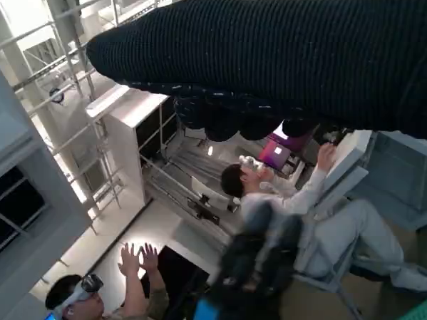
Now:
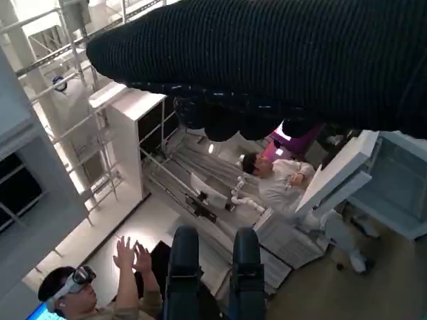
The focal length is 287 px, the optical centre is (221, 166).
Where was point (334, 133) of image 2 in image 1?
[330, 130]
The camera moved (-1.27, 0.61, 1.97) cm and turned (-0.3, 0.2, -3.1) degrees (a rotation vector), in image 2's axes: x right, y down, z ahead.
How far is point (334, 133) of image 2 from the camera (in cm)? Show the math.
Same point in image 1: (330, 130)
Lens distortion: small
With the camera's turn undone = (330, 130) rotated by (0.3, -0.2, 3.1) degrees = (331, 134)
Disparity in x = 331 - 334 = -3 px, too small to triangulate
Estimated depth: about 189.2 cm
